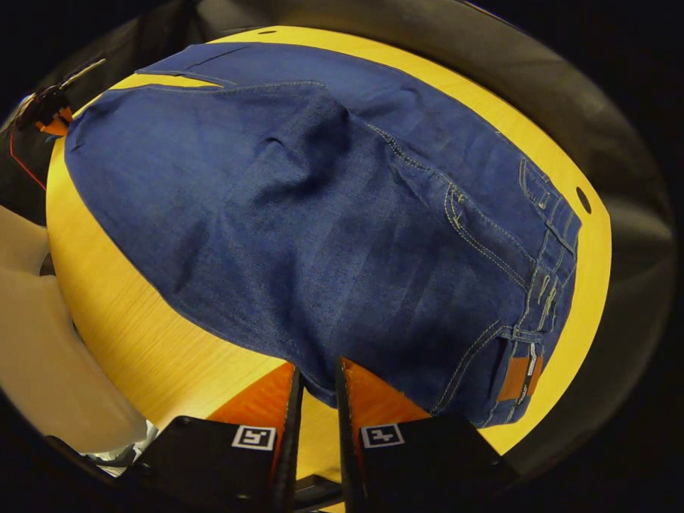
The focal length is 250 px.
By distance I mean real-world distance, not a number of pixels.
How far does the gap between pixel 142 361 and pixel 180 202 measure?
16.2 cm

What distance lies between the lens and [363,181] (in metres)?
0.172

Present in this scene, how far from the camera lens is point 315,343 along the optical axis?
0.474 feet

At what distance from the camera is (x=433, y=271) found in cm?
16.7

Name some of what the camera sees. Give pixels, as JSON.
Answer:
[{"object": "waistband", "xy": [548, 288]}]

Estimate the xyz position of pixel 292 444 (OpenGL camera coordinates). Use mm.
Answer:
(-15, -76, -58)

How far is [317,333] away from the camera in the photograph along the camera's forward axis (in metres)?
0.147

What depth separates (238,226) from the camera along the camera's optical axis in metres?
0.154

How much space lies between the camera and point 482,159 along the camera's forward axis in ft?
0.648

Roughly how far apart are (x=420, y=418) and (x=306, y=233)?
141 millimetres

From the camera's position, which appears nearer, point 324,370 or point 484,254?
point 324,370

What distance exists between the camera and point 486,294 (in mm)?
168

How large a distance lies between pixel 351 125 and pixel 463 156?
11.3cm

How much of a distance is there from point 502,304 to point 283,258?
18.3cm

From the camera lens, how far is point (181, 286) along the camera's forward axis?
144 mm

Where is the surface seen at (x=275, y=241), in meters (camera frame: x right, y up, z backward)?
(-0.045, 0.012, -0.158)
